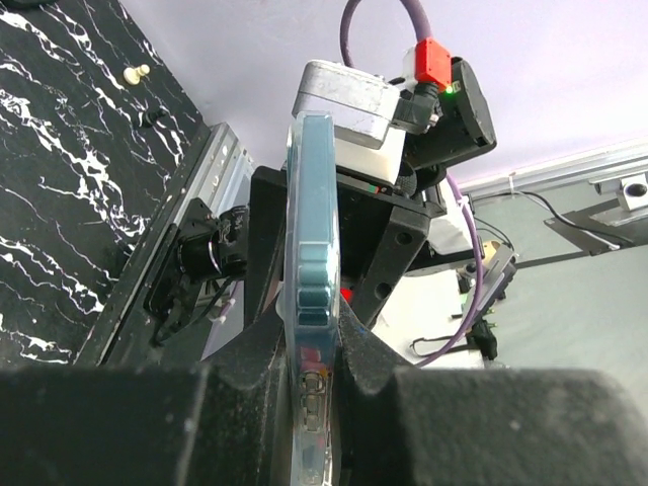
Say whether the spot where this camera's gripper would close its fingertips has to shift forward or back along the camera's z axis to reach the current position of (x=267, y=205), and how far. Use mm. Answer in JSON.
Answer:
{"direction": "forward", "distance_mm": 57}

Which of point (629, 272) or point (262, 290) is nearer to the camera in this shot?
point (262, 290)

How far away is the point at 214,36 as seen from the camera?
1.918 feet

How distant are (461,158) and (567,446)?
0.914 feet

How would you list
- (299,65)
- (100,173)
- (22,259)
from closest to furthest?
(22,259) < (100,173) < (299,65)

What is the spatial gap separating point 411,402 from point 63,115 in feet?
1.64

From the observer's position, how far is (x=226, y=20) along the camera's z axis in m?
0.57

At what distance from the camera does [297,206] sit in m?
0.09

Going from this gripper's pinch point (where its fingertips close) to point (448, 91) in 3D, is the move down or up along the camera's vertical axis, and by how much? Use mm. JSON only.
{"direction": "up", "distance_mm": 110}

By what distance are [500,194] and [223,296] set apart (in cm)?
52.9

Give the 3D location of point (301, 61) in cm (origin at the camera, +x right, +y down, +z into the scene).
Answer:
(-2.4, -28.3, 60.4)

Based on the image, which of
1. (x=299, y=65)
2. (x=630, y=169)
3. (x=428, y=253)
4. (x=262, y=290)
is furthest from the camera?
(x=630, y=169)

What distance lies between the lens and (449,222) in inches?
17.36

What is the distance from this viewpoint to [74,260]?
0.40 meters

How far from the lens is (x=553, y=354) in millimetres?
2294

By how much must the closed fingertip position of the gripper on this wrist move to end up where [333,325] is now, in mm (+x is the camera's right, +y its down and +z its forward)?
(6, -1, -62)

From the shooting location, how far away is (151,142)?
1.760 feet

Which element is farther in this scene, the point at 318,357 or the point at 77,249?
the point at 77,249

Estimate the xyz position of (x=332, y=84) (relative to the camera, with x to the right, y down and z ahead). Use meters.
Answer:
(0.007, -0.067, 0.164)

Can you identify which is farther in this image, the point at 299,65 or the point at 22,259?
the point at 299,65

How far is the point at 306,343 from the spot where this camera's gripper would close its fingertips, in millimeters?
61

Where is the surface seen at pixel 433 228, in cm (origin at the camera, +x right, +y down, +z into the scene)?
(13.9, -2.1, 46.9)

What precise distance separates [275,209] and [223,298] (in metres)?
0.43

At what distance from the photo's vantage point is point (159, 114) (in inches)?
21.98

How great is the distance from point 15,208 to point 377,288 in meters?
0.34

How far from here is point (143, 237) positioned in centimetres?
48.8
